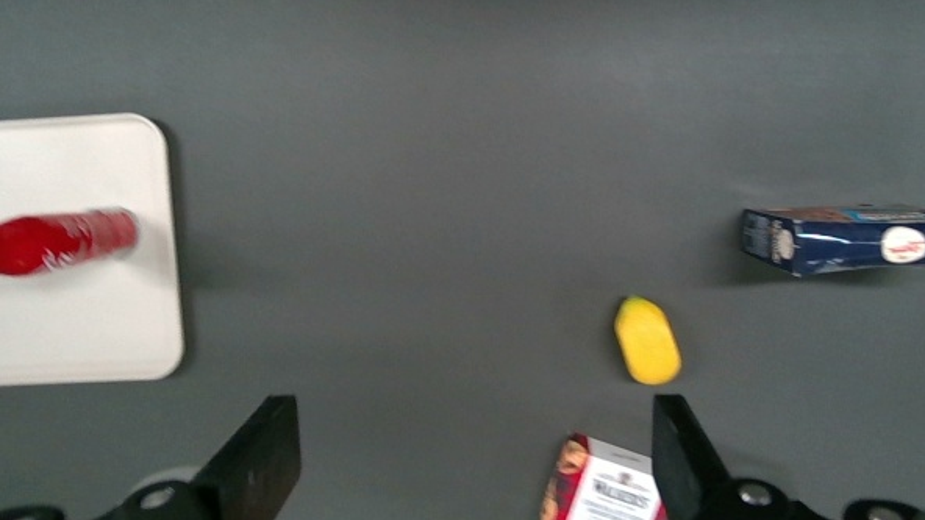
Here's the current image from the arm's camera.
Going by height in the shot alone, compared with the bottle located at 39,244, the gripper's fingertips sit lower.
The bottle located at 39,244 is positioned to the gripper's left.
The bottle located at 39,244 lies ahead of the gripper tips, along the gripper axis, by 29.1 centimeters.
